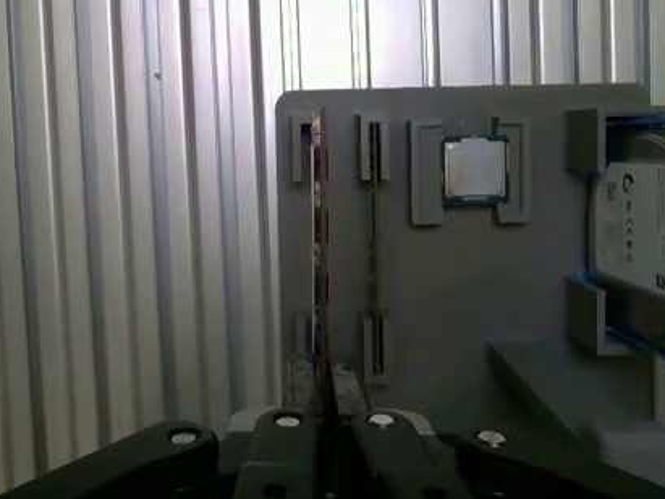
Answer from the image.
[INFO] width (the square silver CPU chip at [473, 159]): 3.4 centimeters.
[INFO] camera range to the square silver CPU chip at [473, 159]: 34.1 centimeters.
